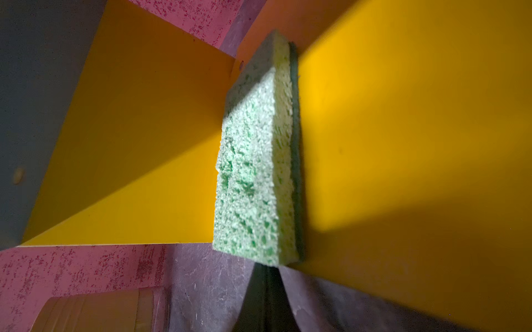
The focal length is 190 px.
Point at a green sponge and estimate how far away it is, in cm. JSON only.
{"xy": [255, 227], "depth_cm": 8.4}
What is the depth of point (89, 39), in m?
0.151
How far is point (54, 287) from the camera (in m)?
0.358
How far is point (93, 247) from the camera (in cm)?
40.1
